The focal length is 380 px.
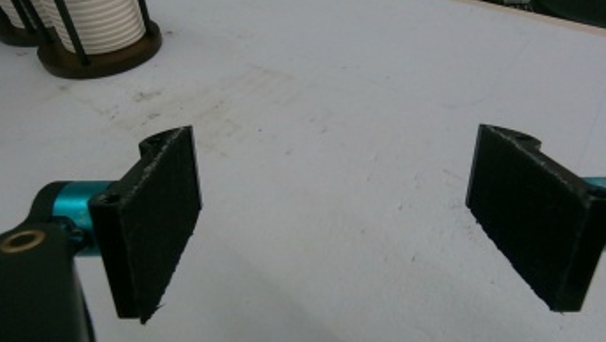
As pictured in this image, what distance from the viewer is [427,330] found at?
0.166 metres

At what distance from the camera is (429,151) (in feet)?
0.815

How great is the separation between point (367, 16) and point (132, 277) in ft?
1.278

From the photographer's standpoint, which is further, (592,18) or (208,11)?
(592,18)

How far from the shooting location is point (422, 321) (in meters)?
0.169

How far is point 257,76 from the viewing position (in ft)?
1.050

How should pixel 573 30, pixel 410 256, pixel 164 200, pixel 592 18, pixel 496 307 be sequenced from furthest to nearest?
pixel 592 18 > pixel 573 30 > pixel 410 256 > pixel 496 307 > pixel 164 200

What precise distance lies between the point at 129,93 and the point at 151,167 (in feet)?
0.833

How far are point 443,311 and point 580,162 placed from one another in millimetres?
147

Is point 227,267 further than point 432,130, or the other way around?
point 432,130

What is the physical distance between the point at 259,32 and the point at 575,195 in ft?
1.158

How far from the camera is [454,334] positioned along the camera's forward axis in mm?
164

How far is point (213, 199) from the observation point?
223mm

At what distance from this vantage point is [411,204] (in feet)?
0.710

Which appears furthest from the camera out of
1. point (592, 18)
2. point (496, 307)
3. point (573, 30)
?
point (592, 18)

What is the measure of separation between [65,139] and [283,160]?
0.512 ft

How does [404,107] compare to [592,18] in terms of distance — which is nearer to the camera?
[404,107]

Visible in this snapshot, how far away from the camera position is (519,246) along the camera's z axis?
9.0 centimetres

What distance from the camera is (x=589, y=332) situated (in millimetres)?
163

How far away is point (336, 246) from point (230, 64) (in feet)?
0.688

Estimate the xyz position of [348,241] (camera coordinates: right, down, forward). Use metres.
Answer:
(0.024, 0.037, 0.200)

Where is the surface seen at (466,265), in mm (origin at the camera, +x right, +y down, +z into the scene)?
(81, 47, 188)

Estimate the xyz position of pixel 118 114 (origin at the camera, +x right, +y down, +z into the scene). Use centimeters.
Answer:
(-13.9, -4.2, 28.6)
